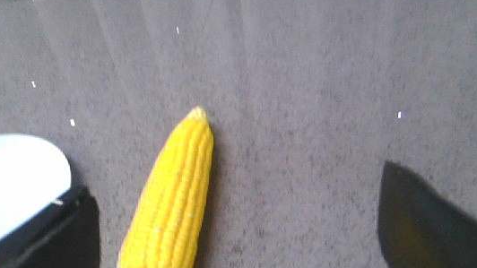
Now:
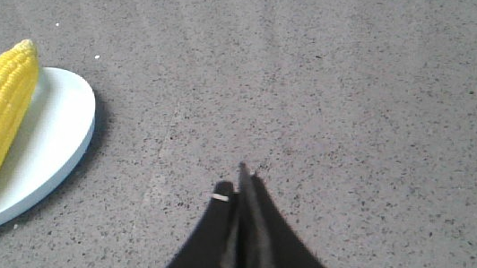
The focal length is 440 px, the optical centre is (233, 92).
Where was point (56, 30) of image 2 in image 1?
[31, 89]
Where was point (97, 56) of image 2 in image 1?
[73, 121]
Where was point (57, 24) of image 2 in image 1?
[33, 83]
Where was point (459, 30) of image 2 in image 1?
[419, 112]
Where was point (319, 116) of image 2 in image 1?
[290, 197]
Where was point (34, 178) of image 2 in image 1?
hidden
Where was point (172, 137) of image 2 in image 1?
hidden
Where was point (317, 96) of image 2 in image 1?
[289, 174]
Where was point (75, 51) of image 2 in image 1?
[51, 114]
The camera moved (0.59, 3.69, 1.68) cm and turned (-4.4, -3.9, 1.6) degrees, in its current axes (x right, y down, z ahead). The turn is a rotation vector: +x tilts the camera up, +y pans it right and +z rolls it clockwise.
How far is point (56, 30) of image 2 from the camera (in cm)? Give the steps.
Match in image 1: (31, 89)
Lens distortion: small
Corrected for the turn = (31, 89) rotated by (4.4, 3.9, -1.6) degrees = (65, 61)
Shift in y = 61 - 30 = 31 px
Pixels from centre = 61 - 92 = -31 px
Depth = (focal length * move down - pixels from centre * move ahead) / shift = (440 * 3.69 - (-31) * 1.68) / 31 = (1623.6 - (-52.08)) / 31 = 1675.68 / 31 = 54.1 cm
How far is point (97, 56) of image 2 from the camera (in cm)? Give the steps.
Match in image 1: (73, 121)
Lens distortion: small
Corrected for the turn = (73, 121) rotated by (4.4, 3.9, -1.6) degrees = (107, 91)
Shift in y = 91 - 56 = 35 px
Pixels from centre = 91 - 92 = -1 px
Depth = (focal length * move down - pixels from centre * move ahead) / shift = (440 * 3.69 - (-1) * 1.68) / 35 = (1623.6 - (-1.68)) / 35 = 1625.28 / 35 = 46.4 cm
